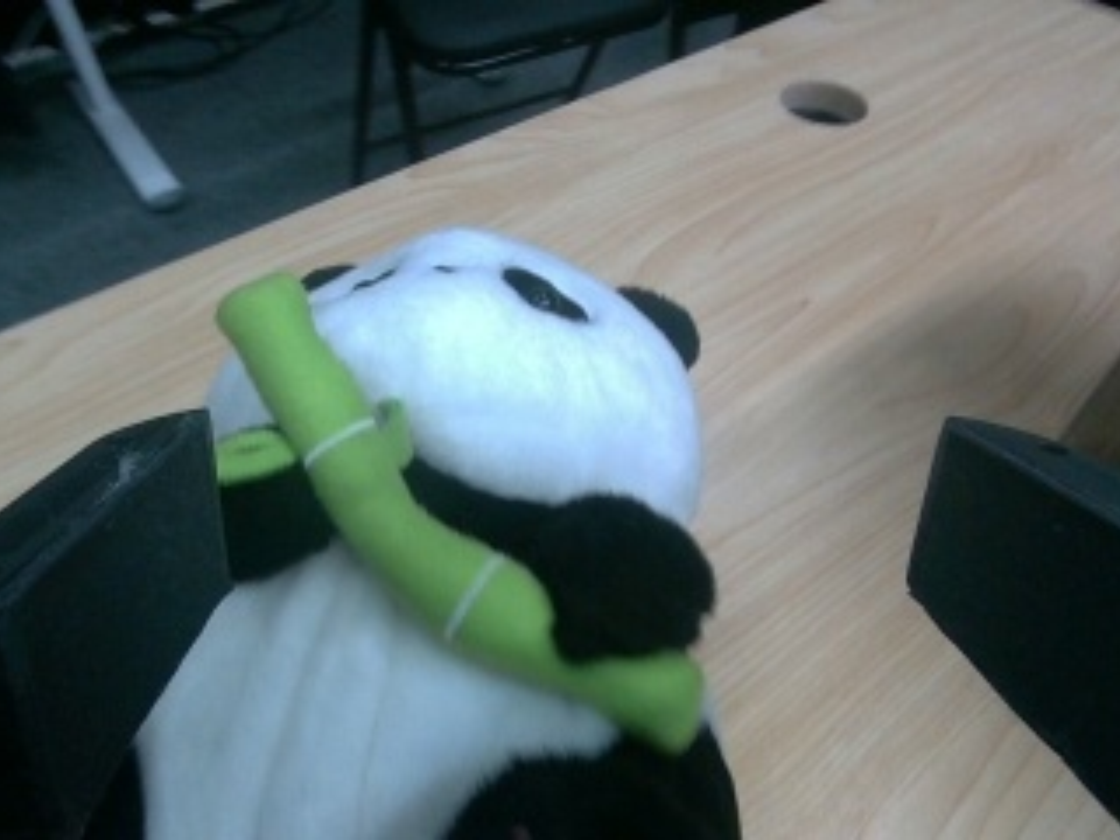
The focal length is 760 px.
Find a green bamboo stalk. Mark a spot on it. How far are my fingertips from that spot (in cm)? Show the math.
Where the fingertips would meet: at (561, 471), depth ≈ 11.4 cm
Green bamboo stalk: at (421, 526), depth ≈ 13.9 cm
Forward = object depth - fingertip depth = 13.9 - 11.4 = 2.5 cm
Right of the fingertips ≈ -2.3 cm
Down from the fingertips ≈ 1.2 cm
Distance = sqrt(forward^2 + right^2 + down^2) = sqrt(2.5^2 + (-2.3)^2 + 1.2^2) = 3.6 cm
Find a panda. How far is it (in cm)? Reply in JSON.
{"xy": [526, 383], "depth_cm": 17.2}
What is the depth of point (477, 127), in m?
1.472
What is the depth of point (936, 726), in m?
0.226
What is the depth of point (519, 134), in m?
0.422
